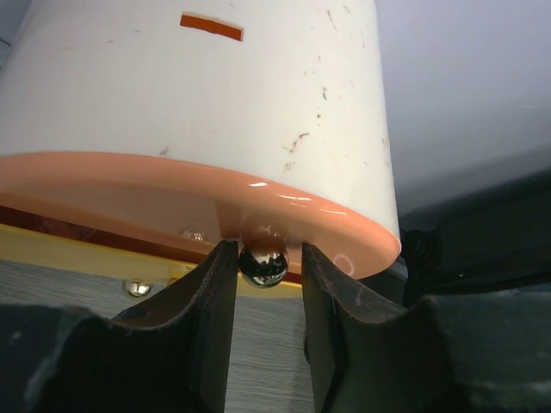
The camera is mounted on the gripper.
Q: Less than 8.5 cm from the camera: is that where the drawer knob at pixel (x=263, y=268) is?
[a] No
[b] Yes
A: a
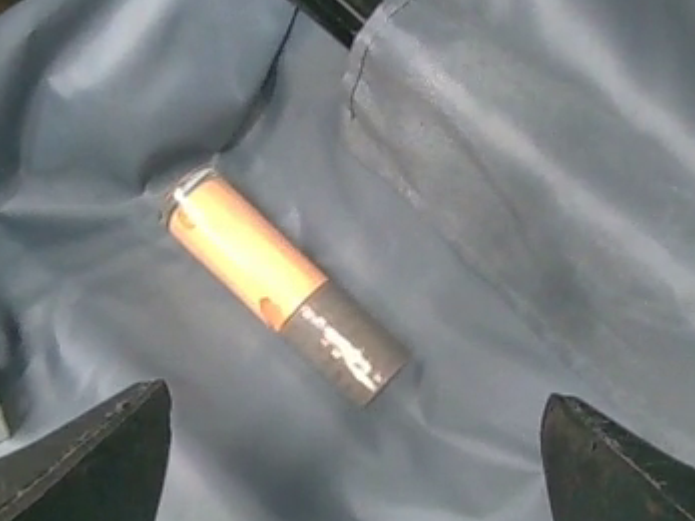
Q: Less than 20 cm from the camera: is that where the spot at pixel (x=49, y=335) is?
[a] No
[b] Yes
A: a
